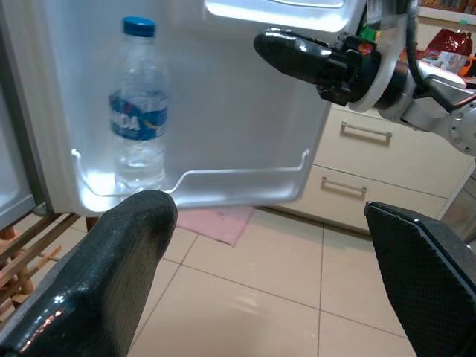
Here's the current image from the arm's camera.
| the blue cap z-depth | 26 cm |
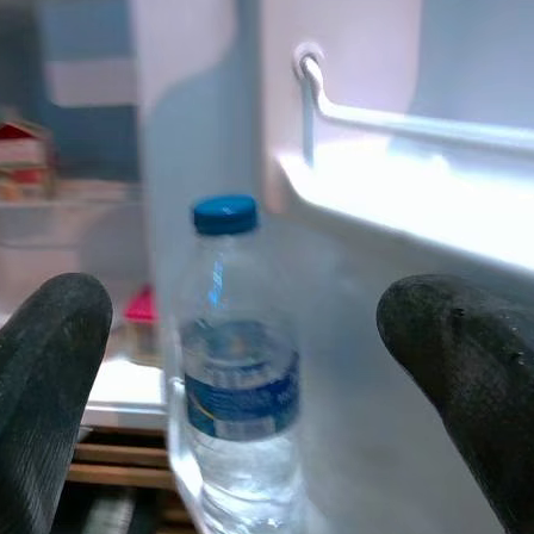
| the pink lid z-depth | 53 cm |
